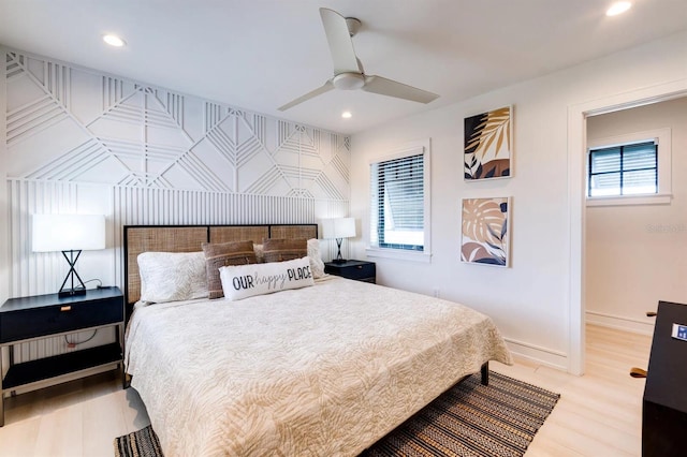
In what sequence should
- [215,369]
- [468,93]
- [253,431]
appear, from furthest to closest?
[468,93]
[215,369]
[253,431]

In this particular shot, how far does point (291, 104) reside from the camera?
2553mm

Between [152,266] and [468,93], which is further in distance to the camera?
[468,93]

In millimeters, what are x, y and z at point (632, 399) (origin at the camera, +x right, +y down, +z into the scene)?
(2148, 1272, 2307)

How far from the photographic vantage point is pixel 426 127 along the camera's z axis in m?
3.83

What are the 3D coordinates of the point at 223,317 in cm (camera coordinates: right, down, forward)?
(-84, 62, 218)

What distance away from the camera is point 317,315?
2209 millimetres

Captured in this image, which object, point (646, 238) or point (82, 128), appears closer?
point (82, 128)

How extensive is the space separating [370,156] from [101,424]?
3.95 m

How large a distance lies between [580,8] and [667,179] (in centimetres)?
279

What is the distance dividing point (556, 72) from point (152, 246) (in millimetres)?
4061

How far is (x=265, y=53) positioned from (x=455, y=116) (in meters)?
2.17

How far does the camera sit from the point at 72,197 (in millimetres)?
2654

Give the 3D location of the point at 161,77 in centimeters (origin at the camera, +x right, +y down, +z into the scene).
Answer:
(-168, -139, 287)

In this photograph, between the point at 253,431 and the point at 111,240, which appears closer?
the point at 253,431

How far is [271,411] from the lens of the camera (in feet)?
4.04

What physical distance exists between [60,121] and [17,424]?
7.47ft

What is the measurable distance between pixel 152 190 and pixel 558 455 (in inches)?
148

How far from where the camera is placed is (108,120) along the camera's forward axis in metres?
2.83

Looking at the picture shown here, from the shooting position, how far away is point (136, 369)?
6.76 feet

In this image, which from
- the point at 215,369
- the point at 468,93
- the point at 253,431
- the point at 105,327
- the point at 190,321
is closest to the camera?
the point at 253,431

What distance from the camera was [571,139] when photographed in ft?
8.94

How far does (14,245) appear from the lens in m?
2.44
